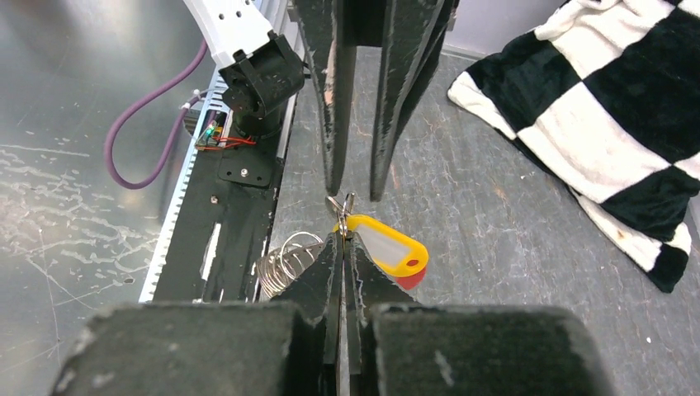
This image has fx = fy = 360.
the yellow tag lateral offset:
2.4 cm right
